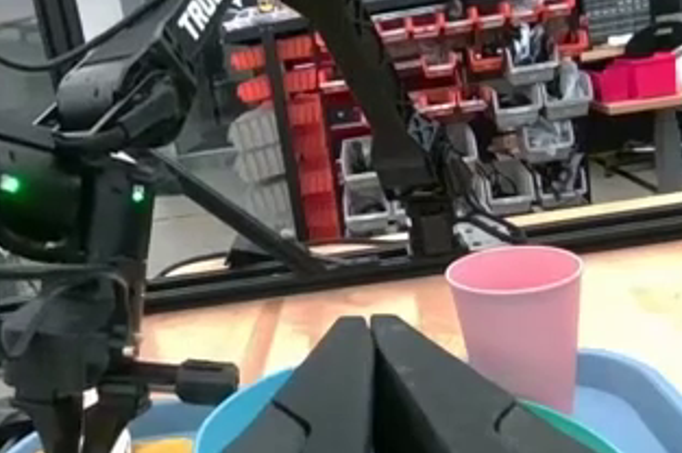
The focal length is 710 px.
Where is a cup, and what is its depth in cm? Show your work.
Location: (497, 297)
Edge pixels: (460, 324), (575, 330)
Size in pixels = sqrt((575 - 460)**2 + (330 - 324)**2) = 115 px
Actual size ~ 6.6 cm
Depth = focal length * actual size / size in pixels = 710 * 6.6 / 115 = 40.7 cm
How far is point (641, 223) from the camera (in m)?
0.767
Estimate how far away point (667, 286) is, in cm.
63.1
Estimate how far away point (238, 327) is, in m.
0.722
